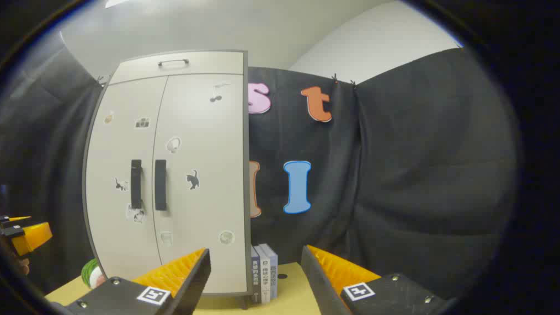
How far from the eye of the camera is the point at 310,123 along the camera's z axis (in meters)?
1.055

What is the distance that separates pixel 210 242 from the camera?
420mm

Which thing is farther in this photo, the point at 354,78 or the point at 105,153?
the point at 354,78

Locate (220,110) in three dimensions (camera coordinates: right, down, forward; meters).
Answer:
(-0.175, -0.170, 0.504)

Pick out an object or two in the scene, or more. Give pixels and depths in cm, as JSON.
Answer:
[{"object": "cabinet", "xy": [197, 194], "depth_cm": 43.3}]

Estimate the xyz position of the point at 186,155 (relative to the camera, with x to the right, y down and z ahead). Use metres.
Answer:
(-0.258, -0.012, 0.440)

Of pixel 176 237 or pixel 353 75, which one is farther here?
pixel 353 75

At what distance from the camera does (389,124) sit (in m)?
0.897

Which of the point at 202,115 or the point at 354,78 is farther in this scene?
the point at 354,78

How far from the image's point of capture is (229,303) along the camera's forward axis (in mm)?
477

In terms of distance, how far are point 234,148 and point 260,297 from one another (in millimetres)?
675

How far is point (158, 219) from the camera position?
38.3 cm

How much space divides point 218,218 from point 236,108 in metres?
0.380

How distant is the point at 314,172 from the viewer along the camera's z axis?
1.012m

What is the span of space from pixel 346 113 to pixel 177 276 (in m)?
1.243

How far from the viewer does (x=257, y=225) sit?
88.8 centimetres

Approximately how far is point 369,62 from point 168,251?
1.781 meters

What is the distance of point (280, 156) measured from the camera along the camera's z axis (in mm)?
970
